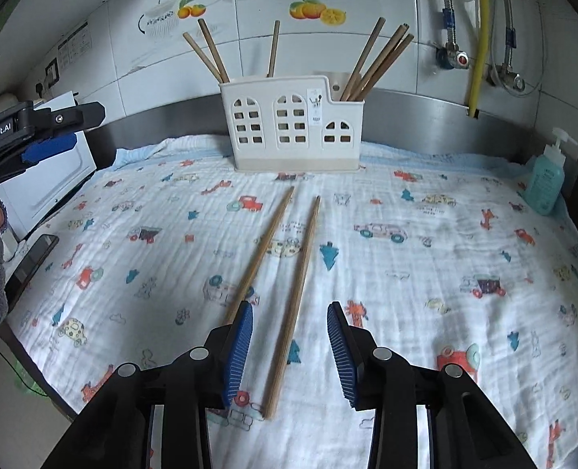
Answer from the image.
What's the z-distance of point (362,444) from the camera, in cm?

Depth: 10.0 cm.

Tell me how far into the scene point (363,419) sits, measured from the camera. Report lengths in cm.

Around 11.4 cm.

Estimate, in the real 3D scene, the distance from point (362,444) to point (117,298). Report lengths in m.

Close to 0.241 m.

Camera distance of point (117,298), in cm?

19.5 cm from the camera.

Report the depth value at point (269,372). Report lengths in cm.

Its depth is about 14.3 cm.

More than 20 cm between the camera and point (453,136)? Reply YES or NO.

YES

